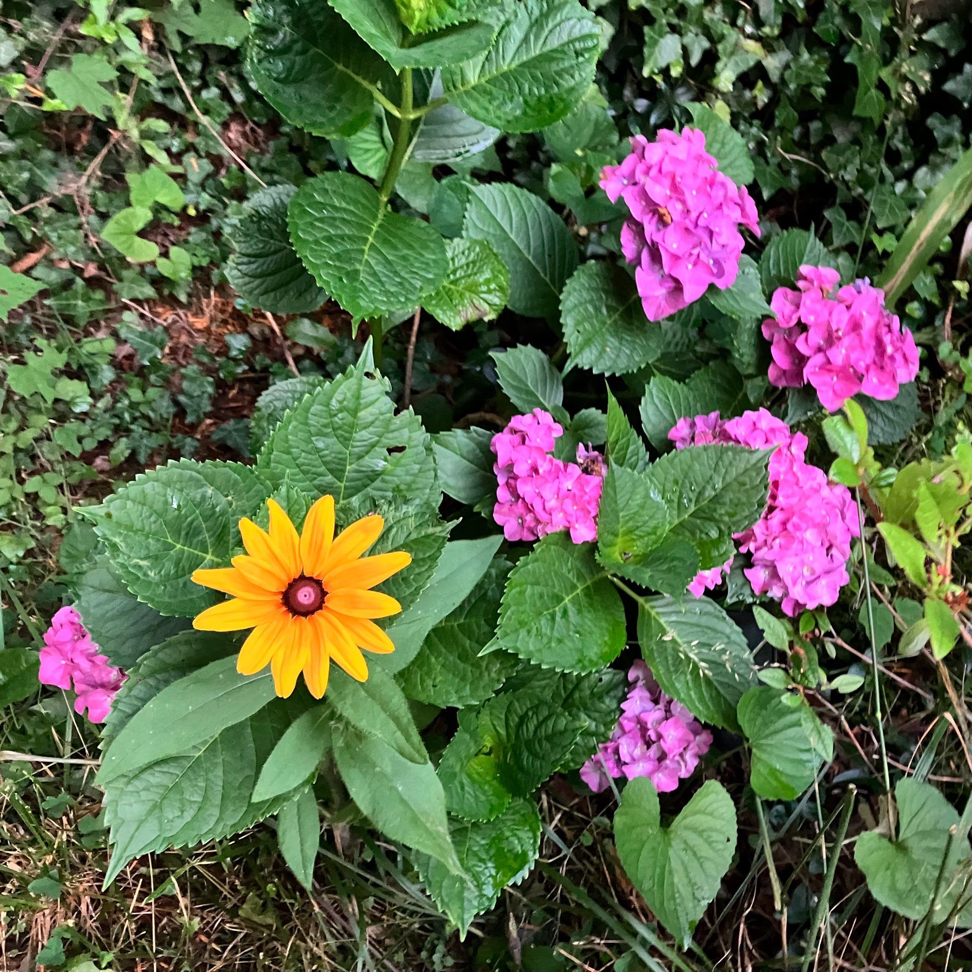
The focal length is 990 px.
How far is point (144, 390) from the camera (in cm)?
67.5
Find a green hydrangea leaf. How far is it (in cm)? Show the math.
Location: (177, 529)
Edges: (124, 583), (247, 466)
Apparent size = √((247 - 124)² + (583 - 466)²) = 170 px
Real size ≈ 8.0 cm
Distance = focal length · real size / apparent size = 990 · 8.0 / 170 = 46.6 cm
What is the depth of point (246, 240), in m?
0.608
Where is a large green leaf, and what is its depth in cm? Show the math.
Location: (185, 715)
Edges: (98, 772), (267, 670)
Apparent size = √((267 - 98)² + (772 - 670)²) = 197 px
Real size ≈ 8.9 cm
Distance = focal length · real size / apparent size = 990 · 8.9 / 197 = 44.7 cm
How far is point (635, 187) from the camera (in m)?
0.585
